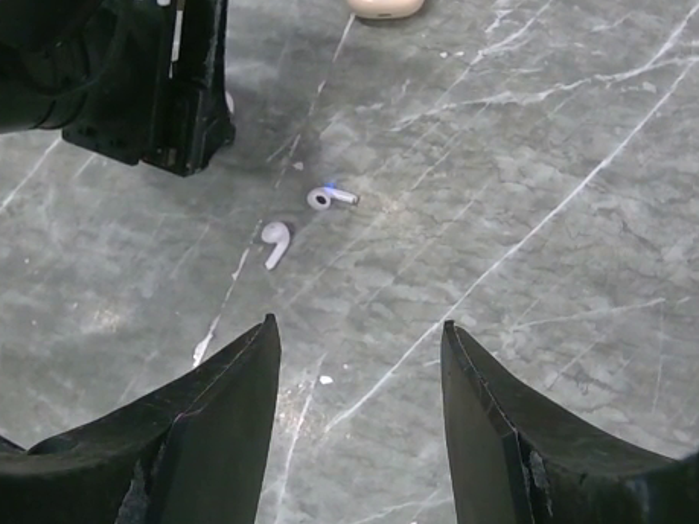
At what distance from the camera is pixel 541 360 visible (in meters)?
0.36

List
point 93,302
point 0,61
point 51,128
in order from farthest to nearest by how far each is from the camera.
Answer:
1. point 93,302
2. point 51,128
3. point 0,61

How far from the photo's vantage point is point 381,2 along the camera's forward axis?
386 millimetres

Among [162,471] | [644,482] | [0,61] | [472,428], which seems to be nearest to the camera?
[644,482]

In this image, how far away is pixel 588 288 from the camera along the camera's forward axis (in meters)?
0.36

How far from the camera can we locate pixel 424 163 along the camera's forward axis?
0.39m

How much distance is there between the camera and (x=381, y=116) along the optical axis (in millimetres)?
399

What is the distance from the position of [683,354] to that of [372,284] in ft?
0.64

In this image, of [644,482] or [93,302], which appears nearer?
[644,482]

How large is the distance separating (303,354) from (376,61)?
20.1cm

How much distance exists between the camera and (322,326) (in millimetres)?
392

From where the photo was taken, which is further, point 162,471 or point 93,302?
point 93,302

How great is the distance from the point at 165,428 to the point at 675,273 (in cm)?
35.2

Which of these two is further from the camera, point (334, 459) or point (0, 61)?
point (334, 459)

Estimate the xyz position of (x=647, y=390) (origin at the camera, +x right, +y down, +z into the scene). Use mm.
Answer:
(180, 78, 350)

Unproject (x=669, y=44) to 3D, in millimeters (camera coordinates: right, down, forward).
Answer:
(203, -138, 369)

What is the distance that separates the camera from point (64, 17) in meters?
0.21

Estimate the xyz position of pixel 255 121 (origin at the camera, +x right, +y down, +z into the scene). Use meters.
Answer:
(-0.065, -0.097, 0.416)

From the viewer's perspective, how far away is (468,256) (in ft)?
1.24

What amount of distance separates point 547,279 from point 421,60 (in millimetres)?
167

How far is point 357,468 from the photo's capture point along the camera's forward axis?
37.8 cm

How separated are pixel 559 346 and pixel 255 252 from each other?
0.21 meters

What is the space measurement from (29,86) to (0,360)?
265 millimetres
